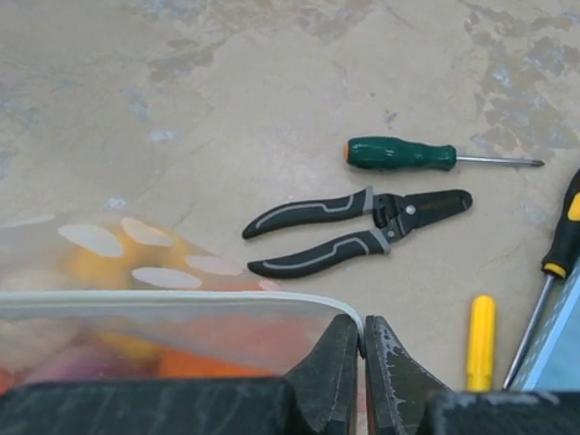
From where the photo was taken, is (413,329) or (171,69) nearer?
(413,329)

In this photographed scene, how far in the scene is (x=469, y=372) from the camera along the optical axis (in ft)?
1.146

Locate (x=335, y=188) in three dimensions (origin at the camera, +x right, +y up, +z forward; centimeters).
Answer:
(3.8, 2.3, 42.7)

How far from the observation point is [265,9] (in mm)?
506

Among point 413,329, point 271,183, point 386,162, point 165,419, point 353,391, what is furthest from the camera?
point 271,183

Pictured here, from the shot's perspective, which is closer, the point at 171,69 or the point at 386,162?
the point at 386,162

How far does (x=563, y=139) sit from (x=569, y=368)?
0.616ft

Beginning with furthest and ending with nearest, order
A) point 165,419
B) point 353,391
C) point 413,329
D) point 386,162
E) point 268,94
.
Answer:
point 268,94
point 386,162
point 413,329
point 353,391
point 165,419

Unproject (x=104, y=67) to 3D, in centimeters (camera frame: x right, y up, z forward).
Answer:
(-16.2, 13.4, 49.9)

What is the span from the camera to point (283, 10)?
503 millimetres

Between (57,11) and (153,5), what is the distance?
9.0 centimetres

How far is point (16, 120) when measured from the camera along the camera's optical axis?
19.14 inches

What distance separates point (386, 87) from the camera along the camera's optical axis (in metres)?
0.458

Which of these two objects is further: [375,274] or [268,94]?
[268,94]

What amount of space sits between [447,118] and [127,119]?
27.0 centimetres

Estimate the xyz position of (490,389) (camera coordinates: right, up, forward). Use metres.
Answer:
(0.129, -0.111, 0.334)

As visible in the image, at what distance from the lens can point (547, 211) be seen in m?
0.397

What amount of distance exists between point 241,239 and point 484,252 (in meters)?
0.184

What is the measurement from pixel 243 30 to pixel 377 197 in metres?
0.212

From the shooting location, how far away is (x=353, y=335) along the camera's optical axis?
0.120 meters

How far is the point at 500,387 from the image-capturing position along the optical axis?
353mm

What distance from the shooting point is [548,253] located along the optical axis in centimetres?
37.5

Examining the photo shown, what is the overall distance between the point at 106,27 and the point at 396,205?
0.319 metres
